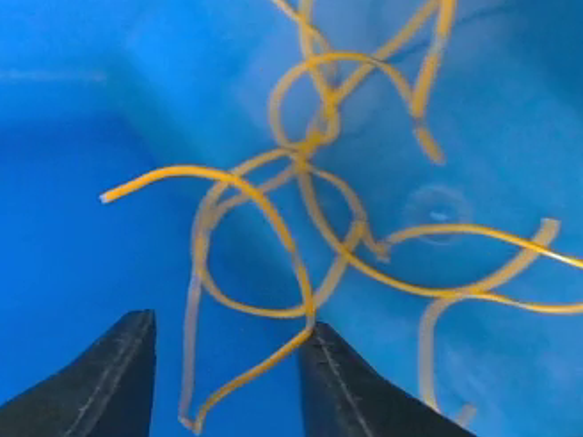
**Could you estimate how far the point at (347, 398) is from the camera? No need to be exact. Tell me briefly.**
About 10 centimeters.

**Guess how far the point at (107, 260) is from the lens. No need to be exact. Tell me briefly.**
Approximately 19 centimeters.

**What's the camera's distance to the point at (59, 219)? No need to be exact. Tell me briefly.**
Roughly 19 centimeters from the viewpoint.

